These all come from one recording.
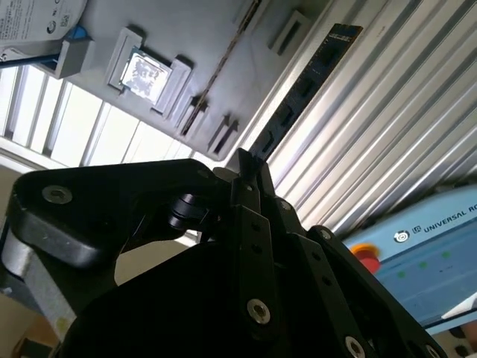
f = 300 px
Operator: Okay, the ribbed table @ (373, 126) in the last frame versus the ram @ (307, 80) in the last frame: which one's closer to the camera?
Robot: ram
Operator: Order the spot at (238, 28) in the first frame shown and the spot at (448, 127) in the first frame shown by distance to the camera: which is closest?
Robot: spot at (238, 28) in the first frame shown
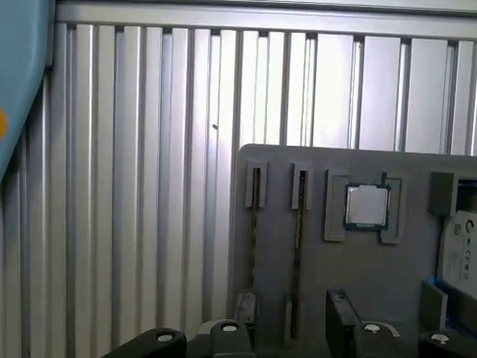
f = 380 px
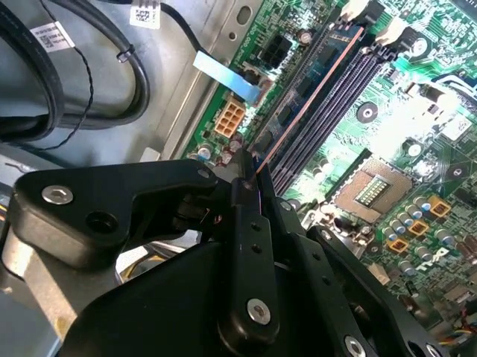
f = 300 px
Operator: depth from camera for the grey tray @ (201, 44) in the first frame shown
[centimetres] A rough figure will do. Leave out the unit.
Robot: 26
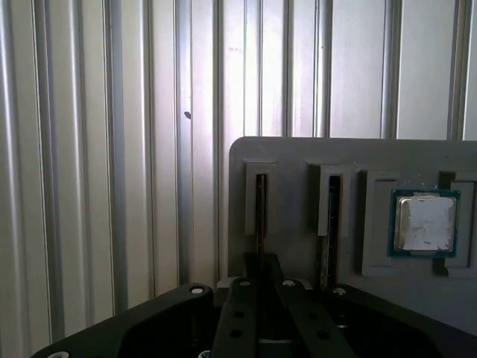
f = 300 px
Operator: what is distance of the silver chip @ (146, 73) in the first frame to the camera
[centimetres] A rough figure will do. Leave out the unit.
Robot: 26
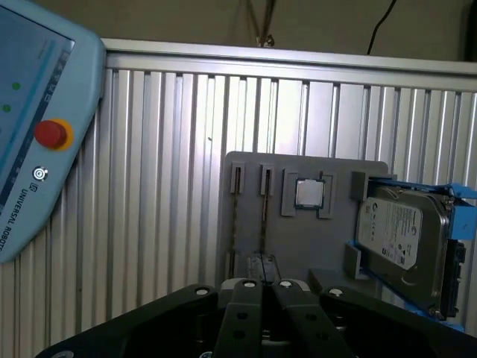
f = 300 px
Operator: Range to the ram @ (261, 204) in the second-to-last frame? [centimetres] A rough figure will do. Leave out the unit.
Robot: 16
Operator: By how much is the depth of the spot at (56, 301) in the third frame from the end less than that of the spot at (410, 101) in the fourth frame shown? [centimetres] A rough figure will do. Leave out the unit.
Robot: 11
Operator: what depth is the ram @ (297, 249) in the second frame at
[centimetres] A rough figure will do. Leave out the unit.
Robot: 31
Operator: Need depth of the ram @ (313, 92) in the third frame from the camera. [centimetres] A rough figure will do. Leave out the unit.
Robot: 15
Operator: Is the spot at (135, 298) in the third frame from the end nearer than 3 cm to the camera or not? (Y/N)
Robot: N.
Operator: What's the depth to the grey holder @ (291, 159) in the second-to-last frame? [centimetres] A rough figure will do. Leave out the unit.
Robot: 16
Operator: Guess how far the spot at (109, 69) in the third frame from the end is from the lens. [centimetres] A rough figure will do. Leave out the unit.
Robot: 17
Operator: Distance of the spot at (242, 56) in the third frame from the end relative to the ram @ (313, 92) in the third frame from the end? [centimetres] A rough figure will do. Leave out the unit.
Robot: 4
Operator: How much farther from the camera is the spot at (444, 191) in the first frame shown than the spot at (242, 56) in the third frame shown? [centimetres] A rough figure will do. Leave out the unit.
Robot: 16
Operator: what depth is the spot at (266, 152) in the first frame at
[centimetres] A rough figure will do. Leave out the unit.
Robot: 14
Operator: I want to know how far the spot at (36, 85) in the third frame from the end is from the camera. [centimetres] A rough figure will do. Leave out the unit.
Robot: 17
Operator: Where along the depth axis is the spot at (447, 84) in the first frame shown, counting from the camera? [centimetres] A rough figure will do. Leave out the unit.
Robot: 28
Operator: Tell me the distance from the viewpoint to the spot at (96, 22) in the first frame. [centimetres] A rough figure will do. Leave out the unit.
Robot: 25
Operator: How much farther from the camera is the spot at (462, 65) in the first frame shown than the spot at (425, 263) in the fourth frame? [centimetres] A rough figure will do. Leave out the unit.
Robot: 11
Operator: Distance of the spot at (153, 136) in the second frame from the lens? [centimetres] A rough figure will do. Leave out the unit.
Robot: 33
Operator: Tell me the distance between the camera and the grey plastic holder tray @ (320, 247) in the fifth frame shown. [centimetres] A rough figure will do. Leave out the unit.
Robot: 38
